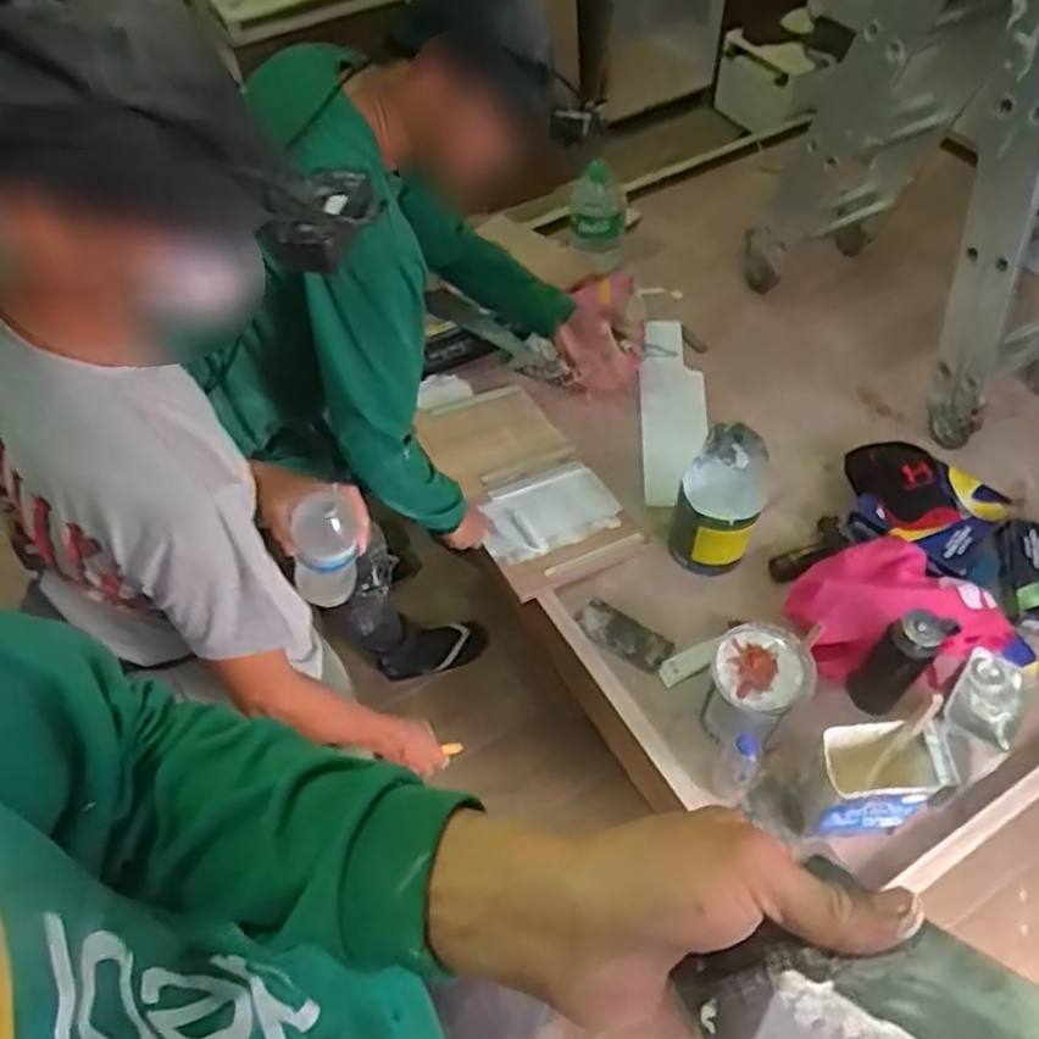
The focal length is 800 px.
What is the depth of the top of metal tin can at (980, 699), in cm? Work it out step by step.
Endpoints: (1008, 660), (970, 734)
Physical size ≈ 12.8 cm
Size in pixels = √((1008 - 970)² + (734 - 660)²) = 83 px
Depth = focal length · physical size / size in pixels = 800 · 12.8 / 83 = 123.4 cm
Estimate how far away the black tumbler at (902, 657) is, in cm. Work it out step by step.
Endpoints: (935, 614), (858, 709)
Physical size ≈ 20.5 cm
Size in pixels = √((935 - 858)² + (709 - 614)²) = 122 px
Depth = focal length · physical size / size in pixels = 800 · 20.5 / 122 = 134.4 cm
